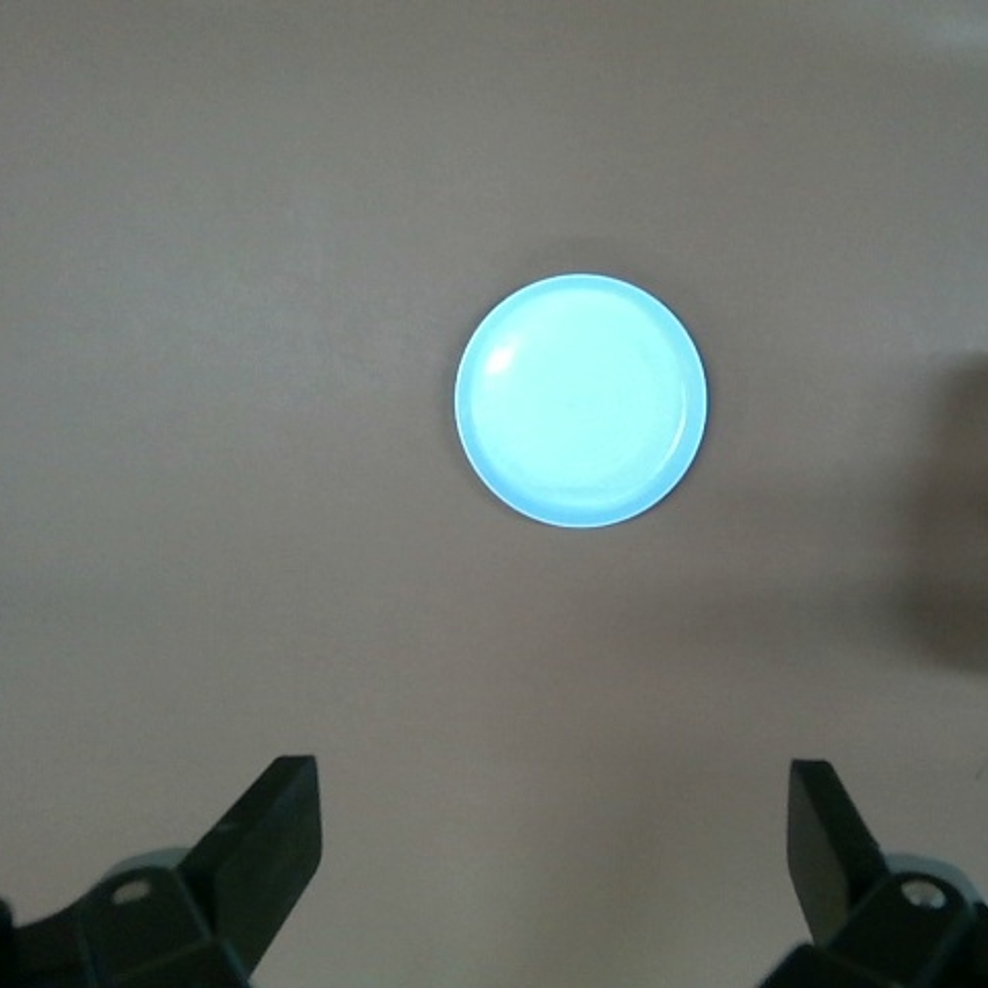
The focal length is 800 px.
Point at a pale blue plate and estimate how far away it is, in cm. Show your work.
Pixel: (583, 404)
Edges: (455, 401), (709, 401)
Size in pixels = 709 - 455 = 254 px
Physical size ≈ 18.8 cm
Distance = focal length × physical size / size in pixels = 800 × 18.8 / 254 = 59.2 cm
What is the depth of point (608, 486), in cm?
61.1
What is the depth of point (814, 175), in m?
0.594
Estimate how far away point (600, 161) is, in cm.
58.6
